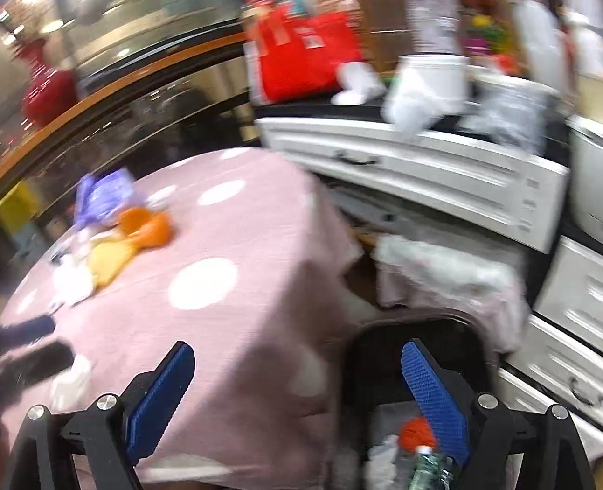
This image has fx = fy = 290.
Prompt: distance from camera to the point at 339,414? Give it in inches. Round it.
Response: 11 in.

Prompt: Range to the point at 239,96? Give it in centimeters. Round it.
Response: 129 cm.

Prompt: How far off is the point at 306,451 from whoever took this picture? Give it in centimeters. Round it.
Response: 26 cm.

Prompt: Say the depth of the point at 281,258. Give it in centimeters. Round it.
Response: 25 cm.

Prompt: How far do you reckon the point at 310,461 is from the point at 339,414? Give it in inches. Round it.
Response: 3 in.

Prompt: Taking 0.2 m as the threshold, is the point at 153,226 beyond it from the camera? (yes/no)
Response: Yes.

